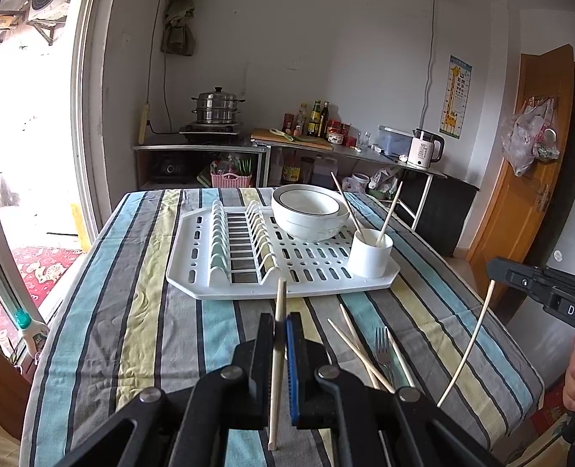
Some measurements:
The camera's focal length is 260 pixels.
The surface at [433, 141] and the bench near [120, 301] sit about 165 cm from each other.
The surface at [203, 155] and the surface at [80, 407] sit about 147 cm from each other.
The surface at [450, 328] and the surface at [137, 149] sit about 150 cm from each other.
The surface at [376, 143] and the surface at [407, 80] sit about 57 cm from each other.
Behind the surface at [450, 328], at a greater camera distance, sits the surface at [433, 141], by 98 cm.
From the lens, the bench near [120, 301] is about 31 cm away.
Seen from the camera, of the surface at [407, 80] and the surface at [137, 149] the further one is the surface at [407, 80].
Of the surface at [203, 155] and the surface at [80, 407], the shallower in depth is the surface at [80, 407].
